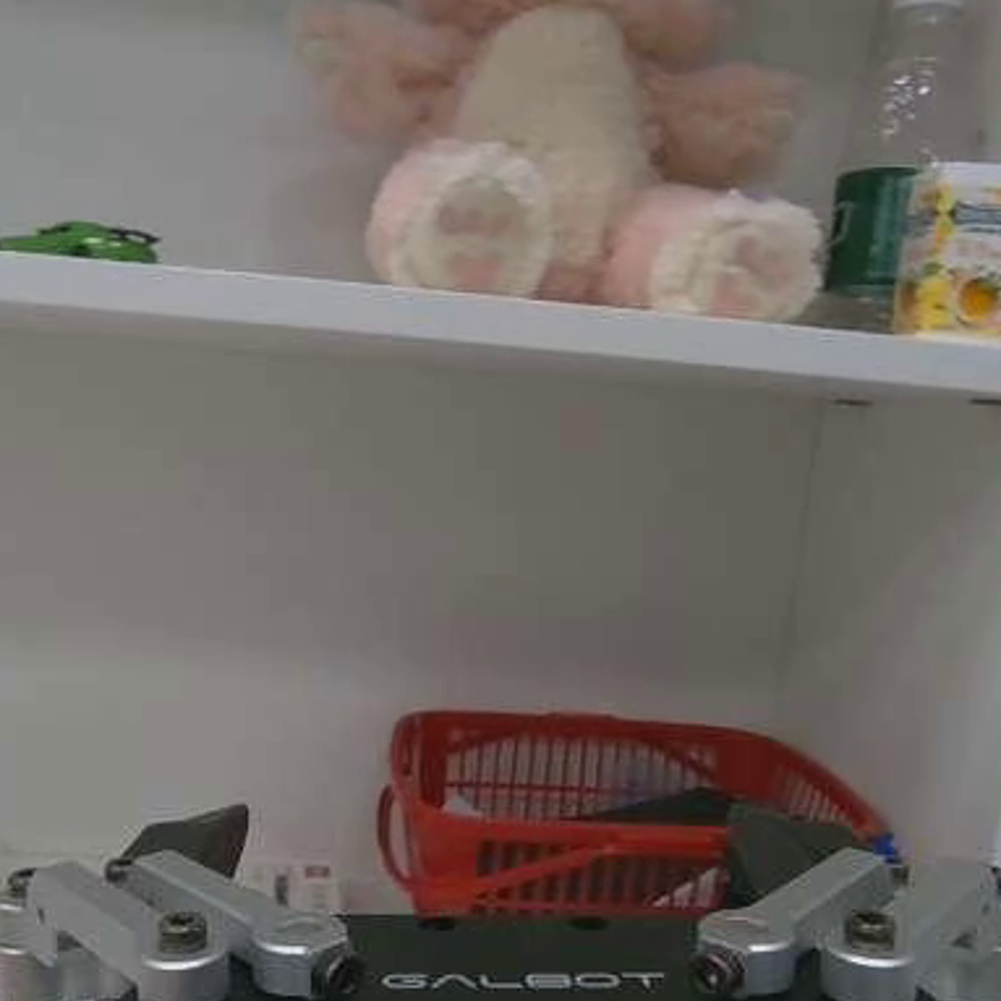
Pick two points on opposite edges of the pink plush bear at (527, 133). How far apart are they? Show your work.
Actual span ≈ 21.9 cm
Endpoints: (348, 133), (787, 133)
Span in pixels = 787 - 348 = 439 px
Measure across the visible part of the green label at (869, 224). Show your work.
Actual span ≈ 5.8 cm
Endpoints: (862, 293), (876, 168)
Span in pixels = √((876 - 862)² + (293 - 168)²) = 126 px
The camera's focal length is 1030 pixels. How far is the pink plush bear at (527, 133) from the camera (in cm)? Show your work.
Depth = focal length × actual span / span in pixels = 1030 × 21.9 / 439 = 51.4 cm
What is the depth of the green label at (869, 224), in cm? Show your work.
Depth = focal length × actual span / span in pixels = 1030 × 5.8 / 126 = 47.4 cm
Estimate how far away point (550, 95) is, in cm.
48.4
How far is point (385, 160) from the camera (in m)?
0.601
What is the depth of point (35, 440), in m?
0.613
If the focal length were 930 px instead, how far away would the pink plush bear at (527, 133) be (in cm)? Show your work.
Depth = focal length × actual span / span in pixels = 930 × 21.9 / 439 = 46.4 cm
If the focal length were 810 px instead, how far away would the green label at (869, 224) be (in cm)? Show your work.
Depth = focal length × actual span / span in pixels = 810 × 5.8 / 126 = 37.3 cm
